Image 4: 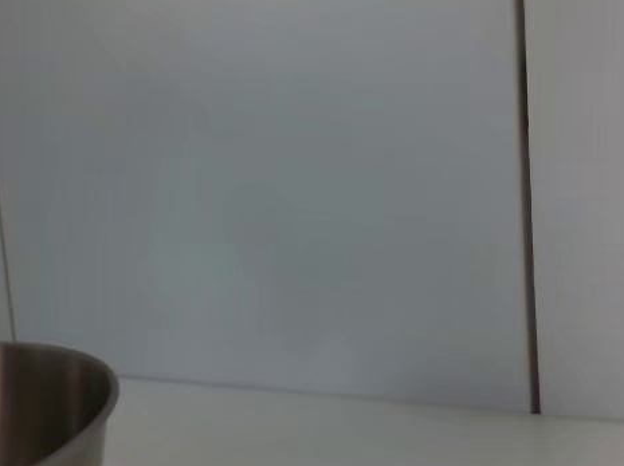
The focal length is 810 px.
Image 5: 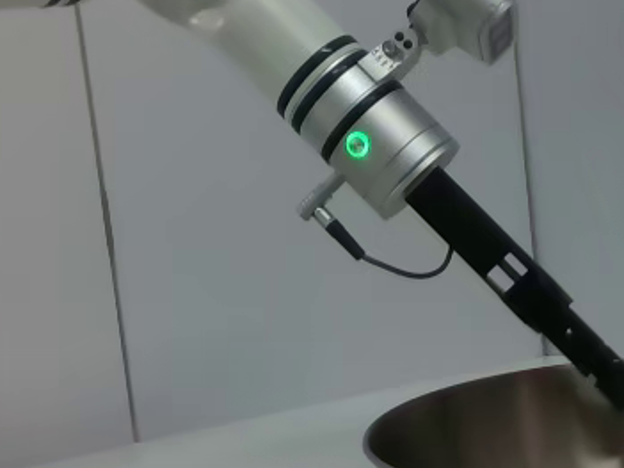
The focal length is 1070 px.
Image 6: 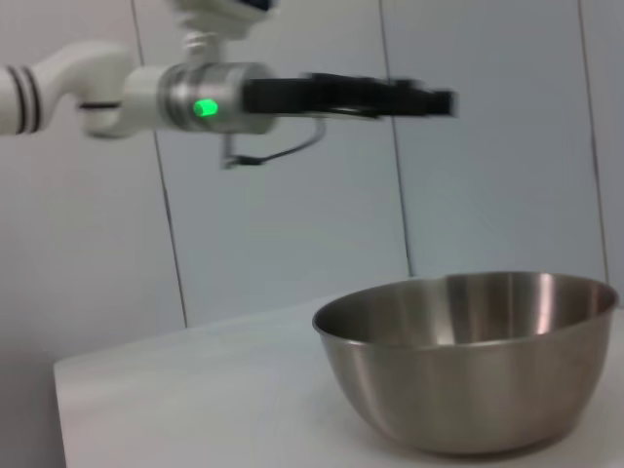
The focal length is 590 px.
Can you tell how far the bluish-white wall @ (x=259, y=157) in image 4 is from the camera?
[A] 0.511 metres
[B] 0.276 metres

A

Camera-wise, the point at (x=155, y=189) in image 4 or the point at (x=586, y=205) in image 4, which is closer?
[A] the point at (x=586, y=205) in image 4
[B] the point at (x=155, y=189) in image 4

A

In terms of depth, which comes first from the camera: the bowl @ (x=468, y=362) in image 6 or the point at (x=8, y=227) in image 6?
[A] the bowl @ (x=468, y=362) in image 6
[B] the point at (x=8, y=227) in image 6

A

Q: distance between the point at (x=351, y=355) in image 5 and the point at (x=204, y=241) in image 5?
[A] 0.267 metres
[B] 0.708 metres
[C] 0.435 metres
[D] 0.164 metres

D

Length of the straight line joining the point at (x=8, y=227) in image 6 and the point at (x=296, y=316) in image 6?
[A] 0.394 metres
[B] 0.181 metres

A

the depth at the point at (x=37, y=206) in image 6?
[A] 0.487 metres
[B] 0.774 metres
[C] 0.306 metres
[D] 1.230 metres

B

